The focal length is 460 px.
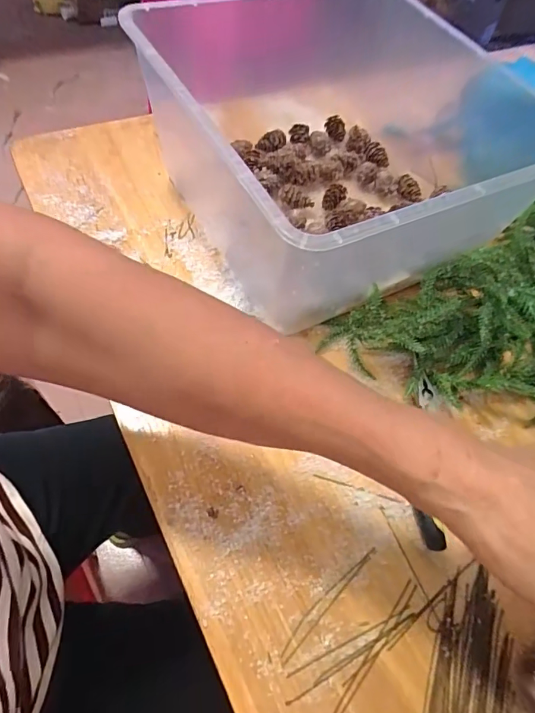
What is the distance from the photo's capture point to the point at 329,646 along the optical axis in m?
0.291

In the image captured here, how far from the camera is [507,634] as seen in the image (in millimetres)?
304

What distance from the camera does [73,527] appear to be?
1.820ft

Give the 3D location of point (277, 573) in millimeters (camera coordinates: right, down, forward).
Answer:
(7, 146, 309)

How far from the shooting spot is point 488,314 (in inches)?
14.48

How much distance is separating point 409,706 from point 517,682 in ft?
0.235

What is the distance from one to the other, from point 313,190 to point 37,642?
0.483 metres

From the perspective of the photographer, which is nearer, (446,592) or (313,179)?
(446,592)

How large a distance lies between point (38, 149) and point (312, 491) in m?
0.465

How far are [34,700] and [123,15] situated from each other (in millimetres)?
530

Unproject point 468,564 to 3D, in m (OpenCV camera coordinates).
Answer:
(0.142, 0.147, 0.325)

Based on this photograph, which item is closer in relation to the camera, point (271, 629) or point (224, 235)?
point (271, 629)

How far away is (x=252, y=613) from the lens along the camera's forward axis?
0.967ft

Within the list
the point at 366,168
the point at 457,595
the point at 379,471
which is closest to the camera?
the point at 379,471

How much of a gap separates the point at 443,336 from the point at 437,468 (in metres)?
0.209

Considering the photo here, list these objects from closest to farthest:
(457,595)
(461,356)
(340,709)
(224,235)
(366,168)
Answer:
(340,709), (457,595), (461,356), (224,235), (366,168)

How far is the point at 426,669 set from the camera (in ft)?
0.950

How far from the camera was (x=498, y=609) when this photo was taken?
1.020 ft

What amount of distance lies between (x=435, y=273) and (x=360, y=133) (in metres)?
0.207

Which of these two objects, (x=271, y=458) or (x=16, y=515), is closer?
(x=271, y=458)

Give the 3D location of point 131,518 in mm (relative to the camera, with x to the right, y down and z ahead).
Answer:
(-169, 201, 572)

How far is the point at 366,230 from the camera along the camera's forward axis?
0.280 meters

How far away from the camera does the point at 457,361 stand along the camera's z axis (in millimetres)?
394
